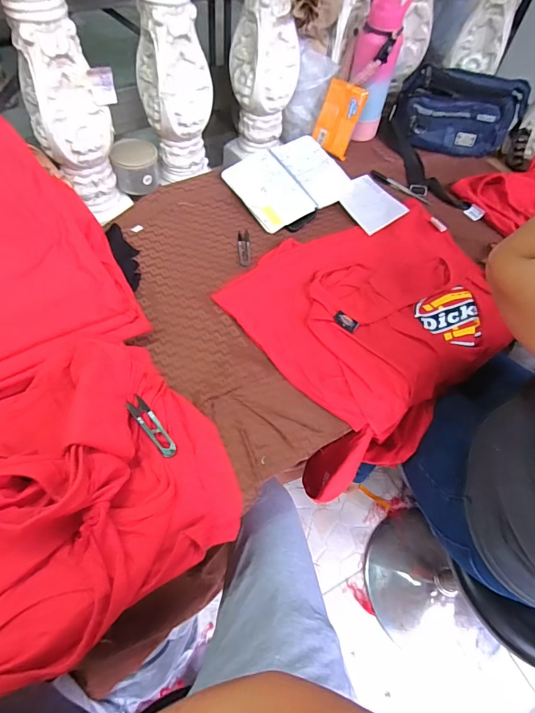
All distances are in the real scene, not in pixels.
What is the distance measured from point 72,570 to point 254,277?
0.519 m

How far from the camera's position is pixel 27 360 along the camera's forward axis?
538 mm

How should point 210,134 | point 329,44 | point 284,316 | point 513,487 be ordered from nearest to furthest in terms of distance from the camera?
point 513,487 → point 284,316 → point 329,44 → point 210,134

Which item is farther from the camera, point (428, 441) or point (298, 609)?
point (428, 441)

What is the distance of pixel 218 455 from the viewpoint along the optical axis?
0.524 m

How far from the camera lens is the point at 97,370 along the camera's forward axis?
49.1 cm

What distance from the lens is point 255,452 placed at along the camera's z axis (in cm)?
54.5

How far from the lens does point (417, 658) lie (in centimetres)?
95.1

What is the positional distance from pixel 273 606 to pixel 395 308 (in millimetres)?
512

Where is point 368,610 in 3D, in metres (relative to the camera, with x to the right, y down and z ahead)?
(0.257, 0.651, 0.999)

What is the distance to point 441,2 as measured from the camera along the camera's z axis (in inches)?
37.13

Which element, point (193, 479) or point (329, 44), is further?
point (329, 44)

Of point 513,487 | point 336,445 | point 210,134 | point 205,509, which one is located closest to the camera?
point 205,509

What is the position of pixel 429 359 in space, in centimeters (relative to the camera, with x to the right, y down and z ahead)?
(26.6, 0.4, 65.0)

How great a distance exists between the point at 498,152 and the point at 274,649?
1137 mm

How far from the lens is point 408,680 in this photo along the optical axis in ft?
3.051

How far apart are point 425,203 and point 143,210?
60.8 cm

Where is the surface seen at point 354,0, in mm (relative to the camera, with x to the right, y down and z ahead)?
(176, -724, 815)

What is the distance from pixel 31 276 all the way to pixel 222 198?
1.350 ft

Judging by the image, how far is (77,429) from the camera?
1.443ft

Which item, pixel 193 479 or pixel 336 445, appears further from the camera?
pixel 336 445

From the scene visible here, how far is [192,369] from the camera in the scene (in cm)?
61.3

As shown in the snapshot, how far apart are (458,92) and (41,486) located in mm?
1061
